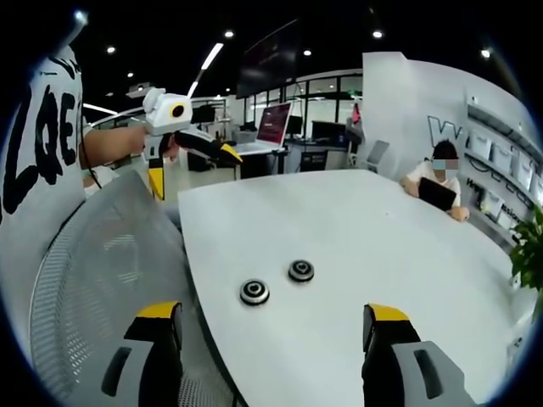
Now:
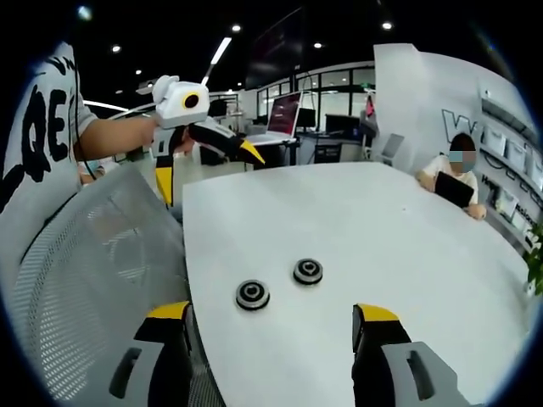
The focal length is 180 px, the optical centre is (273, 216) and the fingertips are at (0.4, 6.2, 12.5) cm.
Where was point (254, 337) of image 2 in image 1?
[259, 329]
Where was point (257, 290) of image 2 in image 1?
[259, 287]
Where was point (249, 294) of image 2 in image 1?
[252, 291]
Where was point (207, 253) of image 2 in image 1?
[208, 256]
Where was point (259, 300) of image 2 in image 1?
[260, 296]
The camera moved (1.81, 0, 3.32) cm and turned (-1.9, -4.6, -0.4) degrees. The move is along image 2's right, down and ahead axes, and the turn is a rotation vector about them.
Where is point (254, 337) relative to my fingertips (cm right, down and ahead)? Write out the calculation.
Same point in image 1: (259, 329)
Lens distortion: large, but it has little effect on this depth
Without the rotation = (259, 329) rotated by (1.9, 4.6, 0.4) degrees = (273, 320)
Shift in x = 273 − 254 = 19 px
Pixels from centre = 273 − 273 = 0 px
Depth = (focal length × move right − pixels from centre × move ahead) / shift = (180 × 1.81 − 0 × 3.32) / 19 = (325.8 − 0) / 19 = 325.8 / 19 = 17.1 cm
Right of the camera ≈ -2.1 cm
Down from the camera ≈ 13.8 cm
From the fingertips = (right, down, depth) − fingertips = (-2.1, 13.8, 17.1) − (0.4, 6.2, 12.5) = (-2.5, 7.6, 4.6) cm
If I closed now, would that point be between the fingertips? no
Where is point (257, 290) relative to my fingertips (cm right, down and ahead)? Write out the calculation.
Same point in image 1: (259, 287)
Lens distortion: small
Without the rotation = (259, 287) rotated by (1.9, 4.6, 0.4) degrees = (273, 280)
Shift in x = 273 − 257 = 16 px
Pixels from centre = 273 − 273 = 0 px
Depth = (focal length × move right − pixels from centre × move ahead) / shift = (180 × 1.81 − 0 × 3.32) / 16 = (325.8 − 0) / 16 = 325.8 / 16 = 20.4 cm
Right of the camera ≈ -1.9 cm
Down from the camera ≈ 8.9 cm
From the fingertips = (right, down, depth) − fingertips = (-1.9, 8.9, 20.4) − (0.4, 6.2, 12.5) = (-2.3, 2.7, 7.9) cm
If I closed now, would that point be between the fingertips? no
